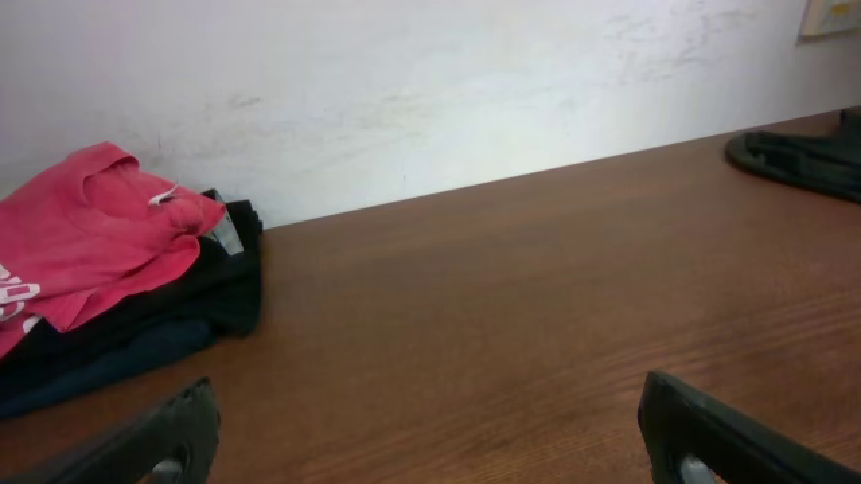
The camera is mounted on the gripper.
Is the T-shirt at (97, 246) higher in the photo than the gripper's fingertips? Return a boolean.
True
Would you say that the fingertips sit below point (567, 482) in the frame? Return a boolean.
False
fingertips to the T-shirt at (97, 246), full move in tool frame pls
28.2 centimetres left, 9.1 centimetres down and 25.4 centimetres forward
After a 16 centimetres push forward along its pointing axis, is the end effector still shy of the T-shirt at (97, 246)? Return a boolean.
True
